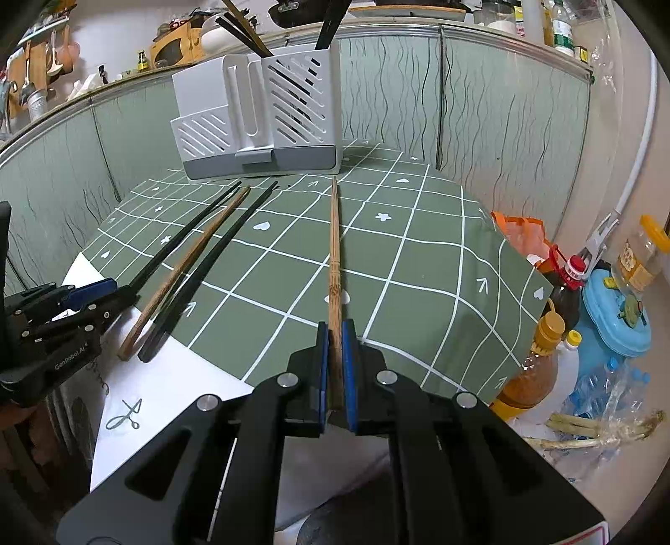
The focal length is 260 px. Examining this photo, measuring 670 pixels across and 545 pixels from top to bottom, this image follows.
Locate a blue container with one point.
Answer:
(612, 313)

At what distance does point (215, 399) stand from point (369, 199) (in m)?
0.234

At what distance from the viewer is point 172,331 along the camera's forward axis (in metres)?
0.146

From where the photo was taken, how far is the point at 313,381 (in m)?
0.082

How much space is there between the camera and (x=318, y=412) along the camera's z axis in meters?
0.069

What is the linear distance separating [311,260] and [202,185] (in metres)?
0.251

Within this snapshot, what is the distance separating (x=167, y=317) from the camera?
15.5 cm

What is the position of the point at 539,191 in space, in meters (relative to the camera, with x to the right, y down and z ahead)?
(0.591, -0.218, 0.536)

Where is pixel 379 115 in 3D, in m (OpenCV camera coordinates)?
(0.130, -0.428, 0.622)

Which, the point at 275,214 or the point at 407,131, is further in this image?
the point at 407,131

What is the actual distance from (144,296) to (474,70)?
762 mm

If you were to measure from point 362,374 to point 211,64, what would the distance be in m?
0.382

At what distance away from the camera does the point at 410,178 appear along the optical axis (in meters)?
0.299

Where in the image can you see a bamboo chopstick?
(334,247)

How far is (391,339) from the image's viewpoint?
0.444 feet

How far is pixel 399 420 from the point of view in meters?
0.060

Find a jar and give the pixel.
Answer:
(641, 256)

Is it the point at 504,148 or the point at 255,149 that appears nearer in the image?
the point at 255,149

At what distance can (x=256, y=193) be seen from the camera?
0.939 ft

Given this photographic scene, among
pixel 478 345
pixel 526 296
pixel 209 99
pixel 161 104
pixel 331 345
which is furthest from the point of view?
pixel 161 104
